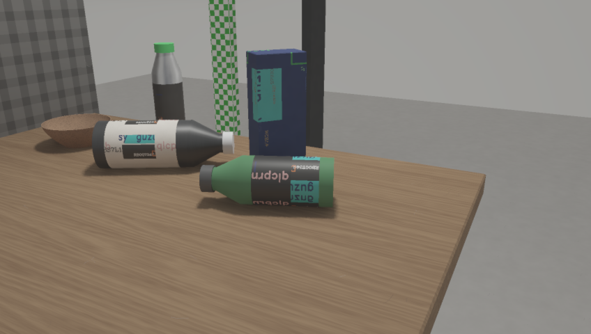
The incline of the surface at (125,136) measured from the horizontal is 55 deg.
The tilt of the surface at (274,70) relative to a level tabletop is 90 deg.
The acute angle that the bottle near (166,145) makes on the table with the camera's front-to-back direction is 87 deg.
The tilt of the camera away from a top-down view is 70 deg.
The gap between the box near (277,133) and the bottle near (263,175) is 0.005 m.
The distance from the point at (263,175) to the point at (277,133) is 0.072 m.
